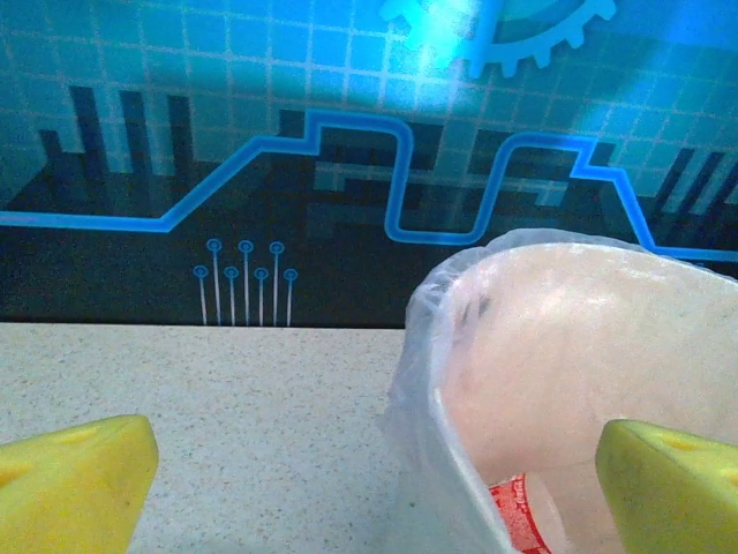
Camera-to-point <655, 503> range?
I'd estimate 75 mm.
I'd like to know which is nearer the camera: point <197, 117> or point <283, 309>.
Pretty sure it's point <197, 117>.
Tell me if point <501, 491> is nearer to the camera than 480 mm. Return a boolean.
true
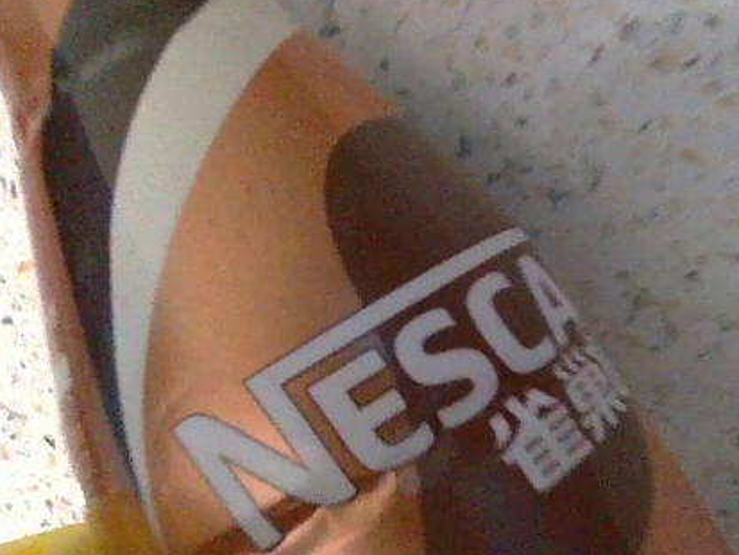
Camera-to-point <707, 299> range?
I'd estimate 91 mm.
I'd like to know which is nearer the camera: point <568, 8> or point <321, 253>.
Pretty sure it's point <321, 253>.
Tell me if point <673, 332> is nearer to the camera than 140 mm. Return a boolean.
true
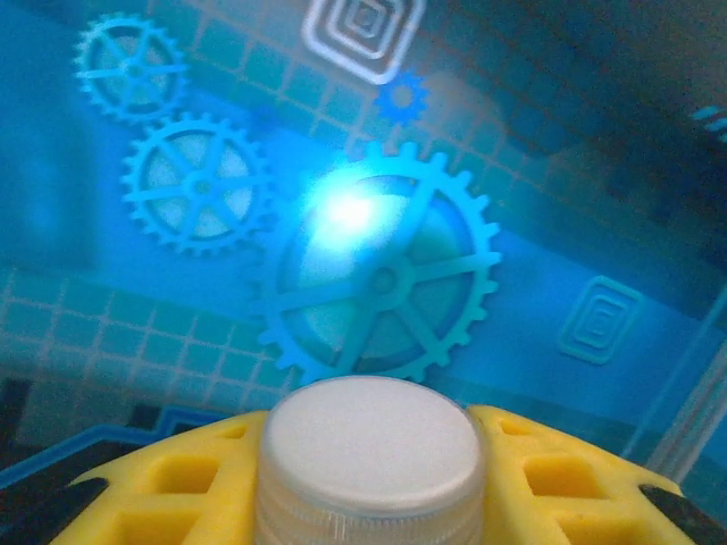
Camera-to-point <274, 379> range?
I'd estimate 475 mm.
I'd like to know which is nearer the camera: point <423, 344> or point <258, 98>.
Pretty sure it's point <258, 98>.
Tell me if point <105, 245> is nearer to the camera than 500 mm. Return a boolean.
true
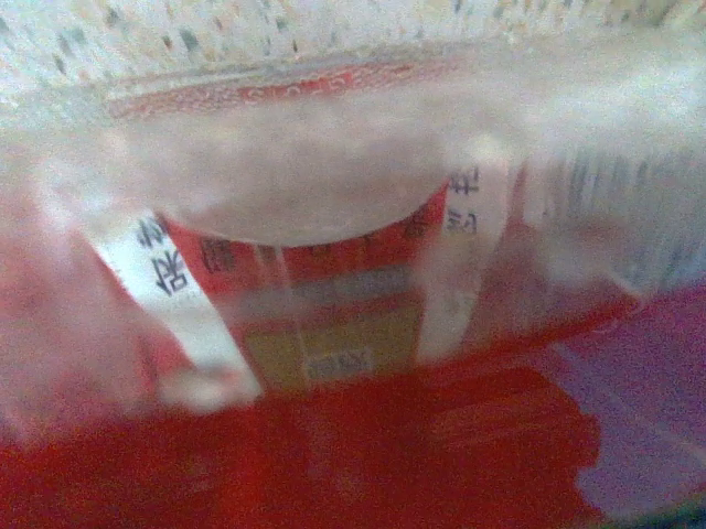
Camera-to-point <319, 25> range?
I'd estimate 72 mm.
Tell me if point <136, 61> is nearer to the camera than 54 mm. Return a boolean.
false
